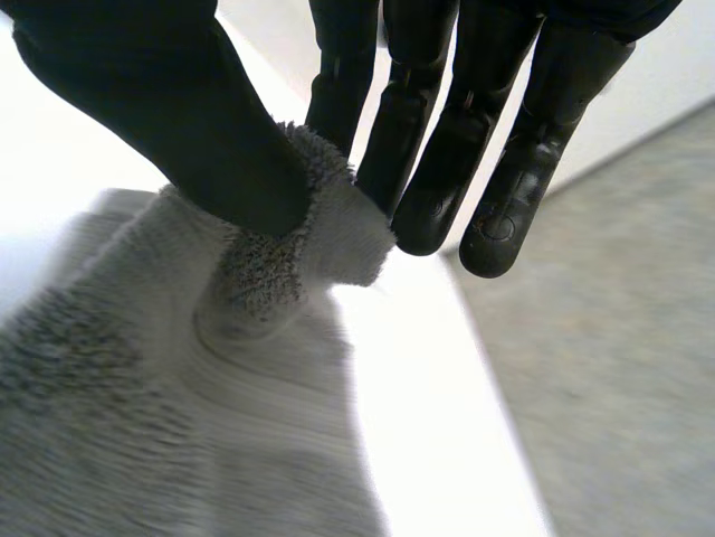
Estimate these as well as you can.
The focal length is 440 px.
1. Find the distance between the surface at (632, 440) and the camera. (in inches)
22.1 inches
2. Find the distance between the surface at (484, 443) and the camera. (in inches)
21.2 inches
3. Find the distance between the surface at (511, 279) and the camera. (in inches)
31.1 inches
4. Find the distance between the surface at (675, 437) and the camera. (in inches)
21.2 inches
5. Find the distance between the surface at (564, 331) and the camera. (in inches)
27.0 inches
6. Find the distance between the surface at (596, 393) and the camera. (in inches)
24.2 inches
